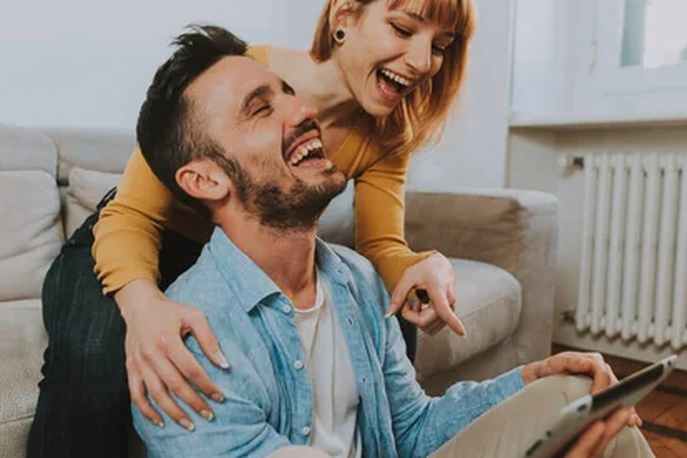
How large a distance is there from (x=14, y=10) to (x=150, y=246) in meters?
1.14

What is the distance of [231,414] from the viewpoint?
689 mm

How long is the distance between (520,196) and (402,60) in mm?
926

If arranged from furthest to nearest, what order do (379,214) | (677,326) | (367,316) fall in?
(677,326) → (379,214) → (367,316)

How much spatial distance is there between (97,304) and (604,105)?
91.4 inches

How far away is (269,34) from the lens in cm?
244

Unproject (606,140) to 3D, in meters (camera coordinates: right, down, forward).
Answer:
(0.97, -0.33, 2.55)

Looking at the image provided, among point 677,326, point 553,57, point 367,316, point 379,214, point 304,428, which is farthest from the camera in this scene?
point 553,57

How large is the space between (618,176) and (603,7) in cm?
72

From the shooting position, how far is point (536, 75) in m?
2.68

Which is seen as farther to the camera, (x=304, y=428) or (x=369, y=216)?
(x=369, y=216)

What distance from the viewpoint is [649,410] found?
2.06 metres

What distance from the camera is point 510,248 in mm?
1875

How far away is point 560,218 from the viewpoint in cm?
275

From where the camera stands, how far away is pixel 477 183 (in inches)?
104

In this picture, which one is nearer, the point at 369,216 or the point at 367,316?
the point at 367,316

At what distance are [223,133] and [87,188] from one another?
31.1 inches

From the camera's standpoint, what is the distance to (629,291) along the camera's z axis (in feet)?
7.90

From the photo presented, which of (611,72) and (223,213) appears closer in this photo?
(223,213)

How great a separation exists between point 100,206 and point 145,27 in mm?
1056

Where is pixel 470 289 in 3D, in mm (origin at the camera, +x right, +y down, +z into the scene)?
(295, 141, 1613)

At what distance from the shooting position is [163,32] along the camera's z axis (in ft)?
6.86

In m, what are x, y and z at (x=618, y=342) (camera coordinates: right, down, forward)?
(1.03, 0.42, 2.59)
